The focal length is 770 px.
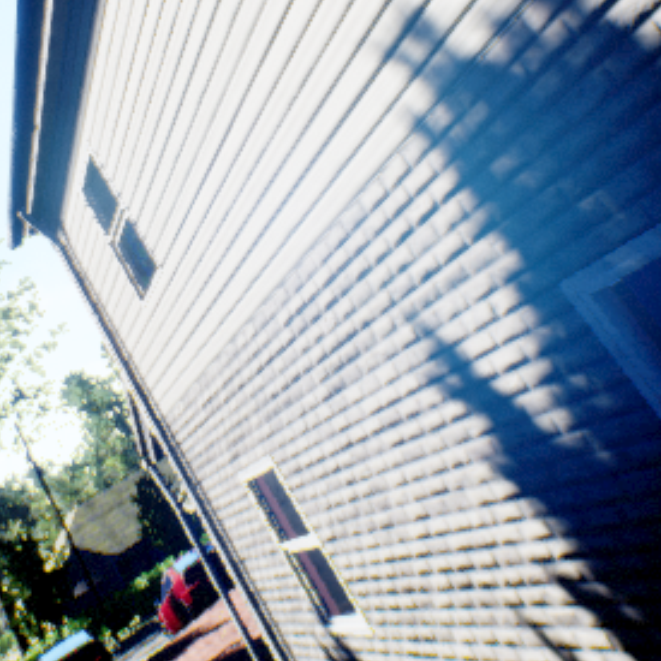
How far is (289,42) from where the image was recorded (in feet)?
13.7

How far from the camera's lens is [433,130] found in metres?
3.68

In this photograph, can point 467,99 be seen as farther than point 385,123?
No

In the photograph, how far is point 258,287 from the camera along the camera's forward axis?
5798mm

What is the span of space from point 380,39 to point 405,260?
1.22 meters

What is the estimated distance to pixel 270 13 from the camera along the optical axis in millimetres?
4168

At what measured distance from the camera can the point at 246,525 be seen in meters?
8.39

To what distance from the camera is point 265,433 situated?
22.7 ft

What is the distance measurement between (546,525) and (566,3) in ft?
8.82

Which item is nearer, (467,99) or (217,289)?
(467,99)

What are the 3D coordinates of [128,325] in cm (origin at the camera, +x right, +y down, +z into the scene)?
(-235, -6, 879)

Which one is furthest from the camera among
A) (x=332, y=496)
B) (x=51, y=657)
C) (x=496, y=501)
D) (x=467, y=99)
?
(x=51, y=657)

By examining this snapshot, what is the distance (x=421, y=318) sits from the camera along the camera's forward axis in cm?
445

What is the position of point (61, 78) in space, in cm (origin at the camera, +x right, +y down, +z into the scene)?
(-269, -253, 714)

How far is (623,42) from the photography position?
281cm

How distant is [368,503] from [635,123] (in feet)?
12.1

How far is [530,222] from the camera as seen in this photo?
3.53 m

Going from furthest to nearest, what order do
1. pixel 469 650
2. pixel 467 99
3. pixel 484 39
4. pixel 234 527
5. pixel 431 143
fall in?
1. pixel 234 527
2. pixel 469 650
3. pixel 431 143
4. pixel 467 99
5. pixel 484 39

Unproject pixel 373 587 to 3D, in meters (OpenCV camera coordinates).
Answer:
(0.27, 1.92, 6.54)

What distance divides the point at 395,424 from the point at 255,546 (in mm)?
3836

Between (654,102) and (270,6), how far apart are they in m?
2.18

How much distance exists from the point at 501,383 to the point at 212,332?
3283mm

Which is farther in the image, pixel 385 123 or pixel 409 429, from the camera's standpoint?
pixel 409 429
